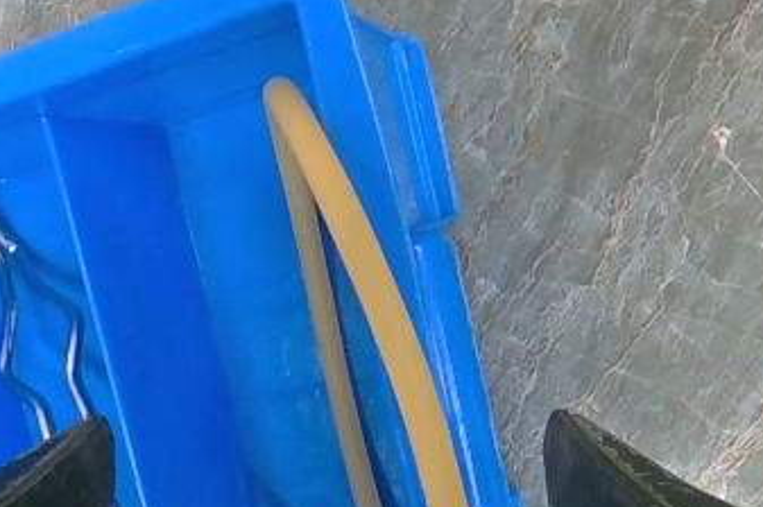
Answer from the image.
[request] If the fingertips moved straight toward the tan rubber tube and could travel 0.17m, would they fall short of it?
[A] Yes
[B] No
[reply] B
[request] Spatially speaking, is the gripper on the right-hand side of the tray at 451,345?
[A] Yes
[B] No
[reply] B
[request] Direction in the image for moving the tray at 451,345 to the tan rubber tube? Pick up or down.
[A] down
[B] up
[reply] A
